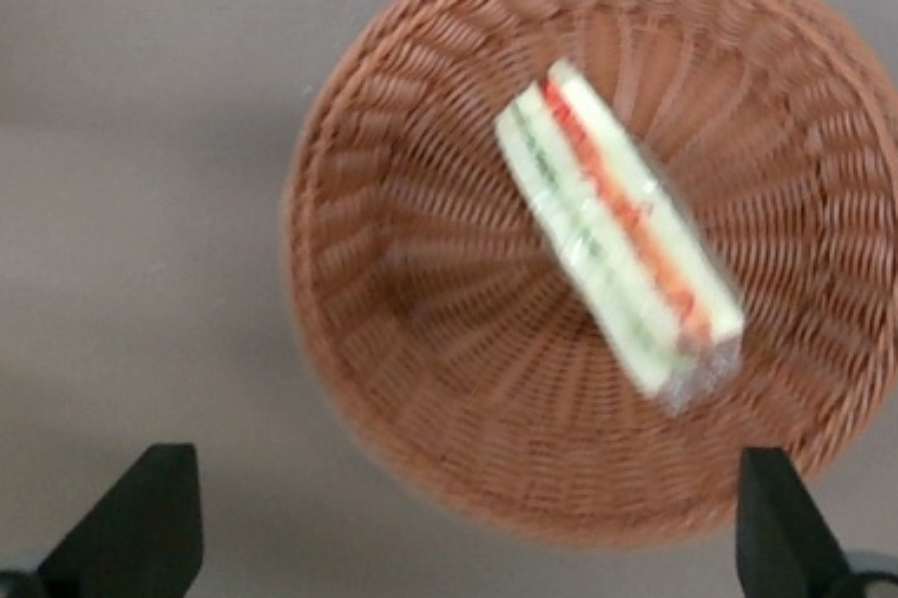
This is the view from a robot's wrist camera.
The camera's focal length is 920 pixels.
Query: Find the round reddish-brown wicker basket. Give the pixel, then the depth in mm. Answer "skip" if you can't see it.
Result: column 401, row 380, 451mm
